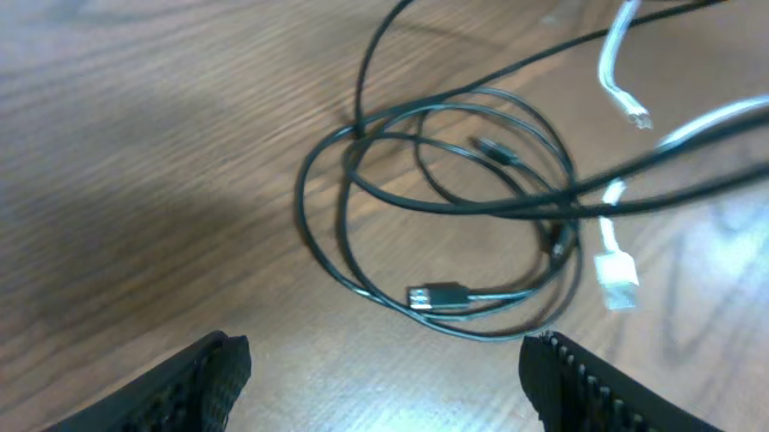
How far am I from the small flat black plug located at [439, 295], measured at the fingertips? 171 mm
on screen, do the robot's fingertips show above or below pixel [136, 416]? above
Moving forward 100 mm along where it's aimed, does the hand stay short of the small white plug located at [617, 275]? yep
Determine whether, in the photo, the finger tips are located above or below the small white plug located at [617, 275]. below
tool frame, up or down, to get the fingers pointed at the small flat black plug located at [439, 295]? down
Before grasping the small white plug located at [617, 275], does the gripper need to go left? nope
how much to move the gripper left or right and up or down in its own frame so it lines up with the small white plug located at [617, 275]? 181 mm right and 104 mm down
